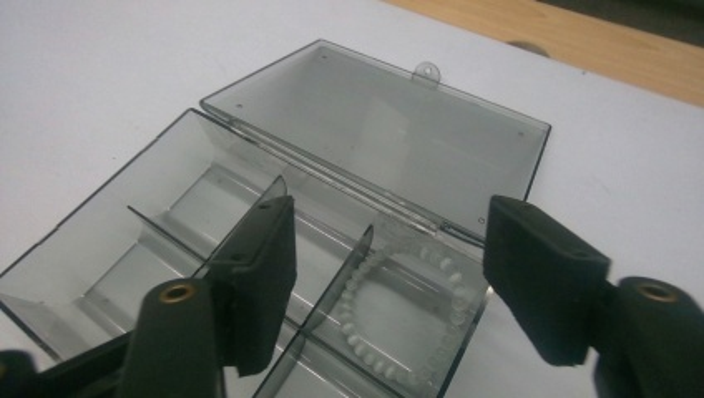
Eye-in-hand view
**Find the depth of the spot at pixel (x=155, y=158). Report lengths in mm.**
Looks like 193mm.

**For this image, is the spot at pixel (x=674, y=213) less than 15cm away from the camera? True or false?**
false

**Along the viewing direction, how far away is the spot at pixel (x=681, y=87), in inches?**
The spot at pixel (x=681, y=87) sits about 10.0in away.

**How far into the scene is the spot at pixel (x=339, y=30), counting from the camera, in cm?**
The spot at pixel (x=339, y=30) sits about 29.8cm away.

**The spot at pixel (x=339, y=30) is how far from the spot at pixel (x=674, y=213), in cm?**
It's about 26.0cm.

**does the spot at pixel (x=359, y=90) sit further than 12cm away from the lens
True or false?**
true

